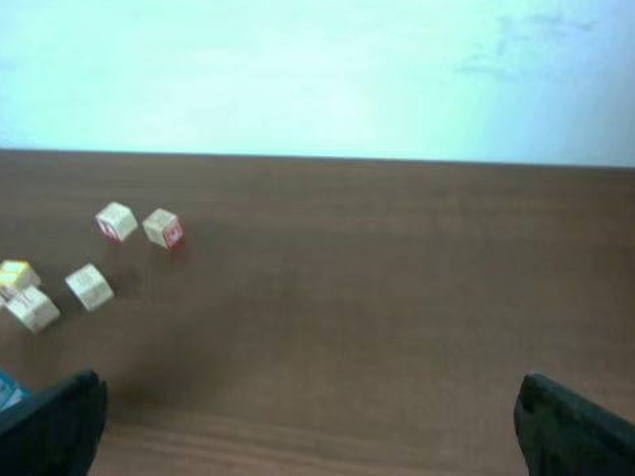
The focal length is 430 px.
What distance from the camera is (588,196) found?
563 mm

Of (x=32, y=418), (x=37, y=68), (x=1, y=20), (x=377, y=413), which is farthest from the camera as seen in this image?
(x=37, y=68)

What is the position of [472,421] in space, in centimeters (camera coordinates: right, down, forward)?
(13.1, 15.4, 36.2)

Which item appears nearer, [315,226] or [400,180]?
[315,226]

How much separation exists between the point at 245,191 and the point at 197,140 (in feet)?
0.430

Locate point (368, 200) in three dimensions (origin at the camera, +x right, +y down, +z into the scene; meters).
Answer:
(0.067, -0.050, 0.566)

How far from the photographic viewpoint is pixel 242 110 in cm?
60.1

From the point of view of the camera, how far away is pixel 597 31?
48.7cm

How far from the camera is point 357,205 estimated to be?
560 millimetres

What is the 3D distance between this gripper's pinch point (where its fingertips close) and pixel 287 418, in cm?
29.9

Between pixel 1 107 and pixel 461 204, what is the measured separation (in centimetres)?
68.6

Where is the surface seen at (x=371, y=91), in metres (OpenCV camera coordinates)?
(0.070, -0.193, 0.565)

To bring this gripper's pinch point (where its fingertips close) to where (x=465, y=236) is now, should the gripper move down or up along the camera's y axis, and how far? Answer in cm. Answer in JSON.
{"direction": "up", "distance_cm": 3.7}

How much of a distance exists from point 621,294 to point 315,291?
320 millimetres

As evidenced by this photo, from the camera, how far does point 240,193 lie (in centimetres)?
58.1

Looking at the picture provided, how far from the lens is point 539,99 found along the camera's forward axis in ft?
1.809

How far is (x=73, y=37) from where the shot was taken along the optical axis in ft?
1.801

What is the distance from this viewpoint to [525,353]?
40.6cm

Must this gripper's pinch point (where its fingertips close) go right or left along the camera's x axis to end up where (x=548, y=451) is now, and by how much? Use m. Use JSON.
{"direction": "right", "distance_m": 0.047}

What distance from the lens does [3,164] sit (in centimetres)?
64.7

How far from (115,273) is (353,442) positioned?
0.320 metres

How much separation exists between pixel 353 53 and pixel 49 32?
0.397m

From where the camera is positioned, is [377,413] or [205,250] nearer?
[377,413]

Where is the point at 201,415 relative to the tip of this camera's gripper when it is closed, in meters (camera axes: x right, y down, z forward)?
(-0.098, 0.120, 0.274)

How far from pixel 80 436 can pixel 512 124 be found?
0.614m

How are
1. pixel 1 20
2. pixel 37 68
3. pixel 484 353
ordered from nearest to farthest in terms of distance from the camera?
pixel 484 353
pixel 1 20
pixel 37 68

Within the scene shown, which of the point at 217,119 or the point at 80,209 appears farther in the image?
the point at 217,119
